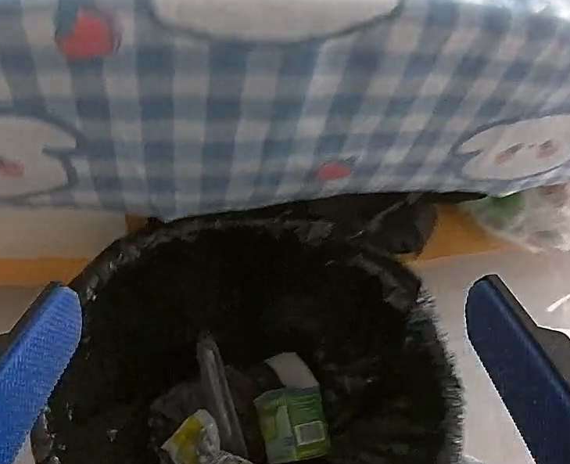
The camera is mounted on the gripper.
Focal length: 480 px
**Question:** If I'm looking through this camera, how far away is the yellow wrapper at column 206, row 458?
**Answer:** About 45.3 cm from the camera.

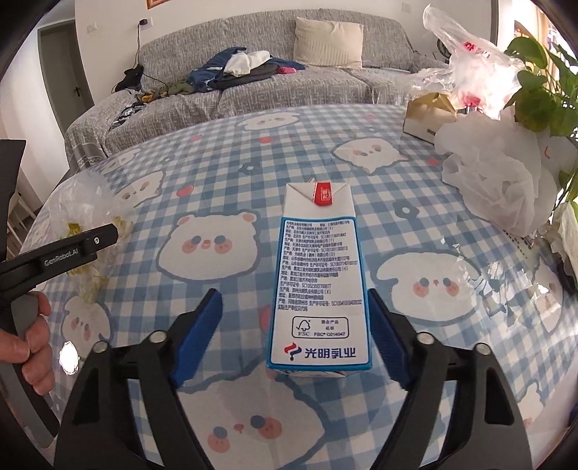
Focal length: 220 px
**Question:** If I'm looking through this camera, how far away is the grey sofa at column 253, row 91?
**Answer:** About 75.7 cm from the camera.

